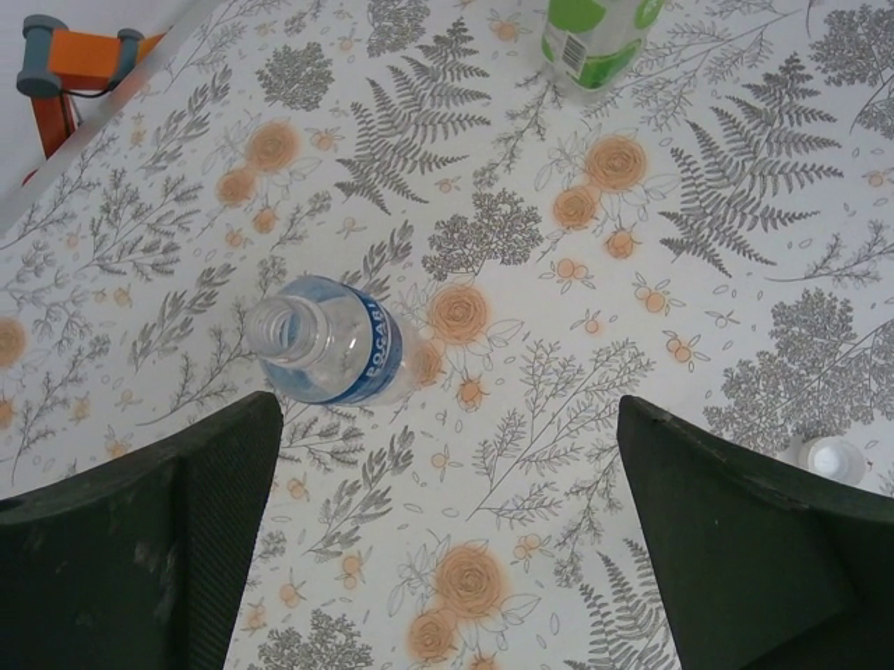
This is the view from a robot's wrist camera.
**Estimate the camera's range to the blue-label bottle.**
approximately 249 mm

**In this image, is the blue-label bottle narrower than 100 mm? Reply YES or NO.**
YES

